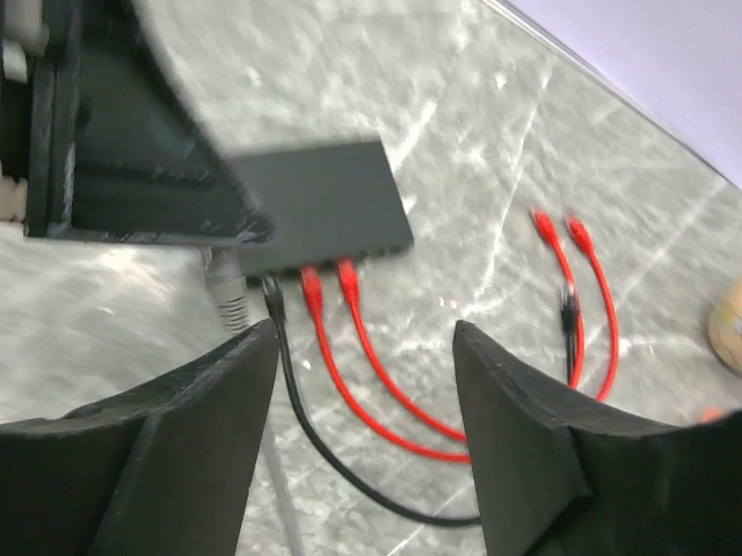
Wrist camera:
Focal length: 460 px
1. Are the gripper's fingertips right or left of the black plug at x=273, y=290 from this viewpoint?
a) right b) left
a)
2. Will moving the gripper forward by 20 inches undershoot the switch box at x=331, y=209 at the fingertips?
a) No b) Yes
a)
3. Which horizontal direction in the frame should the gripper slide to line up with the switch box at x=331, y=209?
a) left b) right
a)
